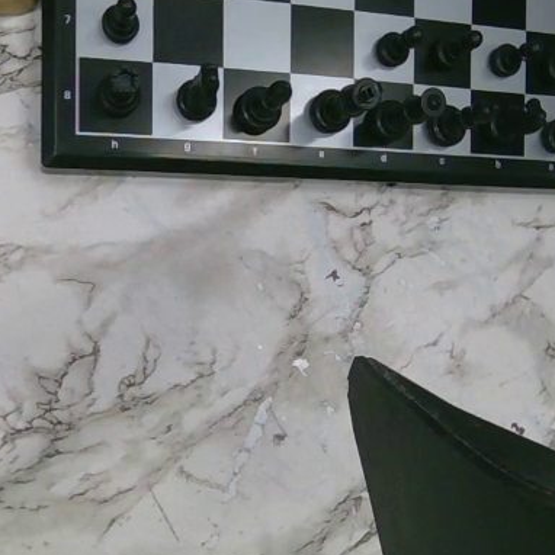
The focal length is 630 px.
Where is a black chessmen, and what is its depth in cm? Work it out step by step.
Location: (259, 103)
Edge pixels: (232, 117), (285, 103)
Apparent size = √((285 − 232)² + (117 − 103)²) = 55 px
Physical size ≈ 2.3 cm
Depth = focal length × physical size ÷ apparent size = 630 × 2.3 ÷ 55 = 26.3 cm
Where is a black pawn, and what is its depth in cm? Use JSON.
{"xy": [122, 23], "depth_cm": 25.9}
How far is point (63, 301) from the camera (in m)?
0.282
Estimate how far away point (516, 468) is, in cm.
8.2
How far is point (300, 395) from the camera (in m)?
0.309
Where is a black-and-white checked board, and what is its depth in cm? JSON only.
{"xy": [276, 7], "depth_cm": 28.3}
